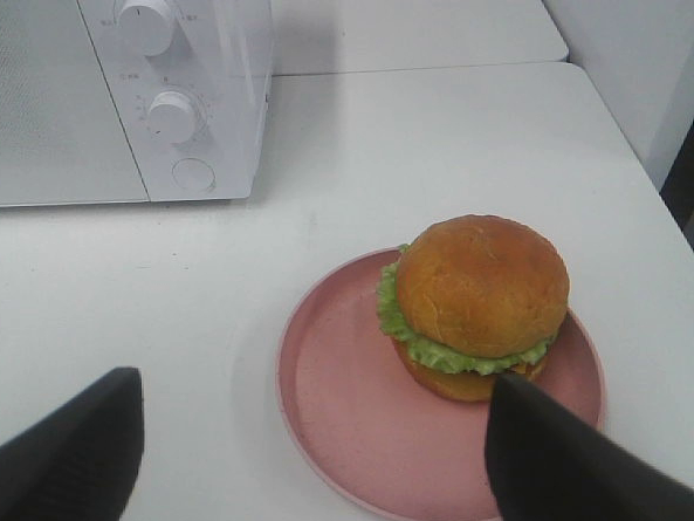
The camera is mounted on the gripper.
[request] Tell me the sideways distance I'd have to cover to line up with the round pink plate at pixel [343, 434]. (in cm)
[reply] 1.9 cm to the right.
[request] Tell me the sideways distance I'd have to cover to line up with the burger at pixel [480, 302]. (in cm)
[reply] 9.5 cm to the right.
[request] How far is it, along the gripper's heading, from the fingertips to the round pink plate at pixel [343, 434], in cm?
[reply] 20.9 cm forward.
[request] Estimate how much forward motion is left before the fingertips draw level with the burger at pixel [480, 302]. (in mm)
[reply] I'd say 199 mm.
